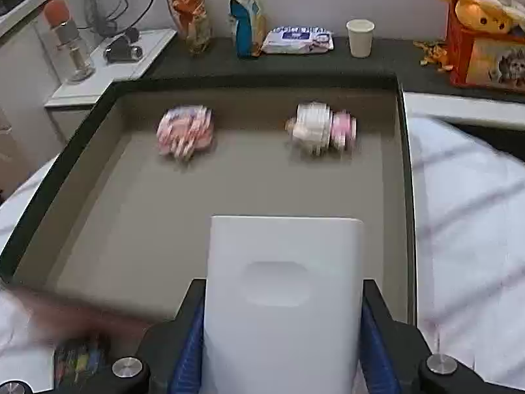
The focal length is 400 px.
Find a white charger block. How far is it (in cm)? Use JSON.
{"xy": [282, 289], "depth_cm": 9.3}
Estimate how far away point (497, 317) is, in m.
0.229
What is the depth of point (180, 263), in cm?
28.7
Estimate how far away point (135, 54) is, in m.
1.067
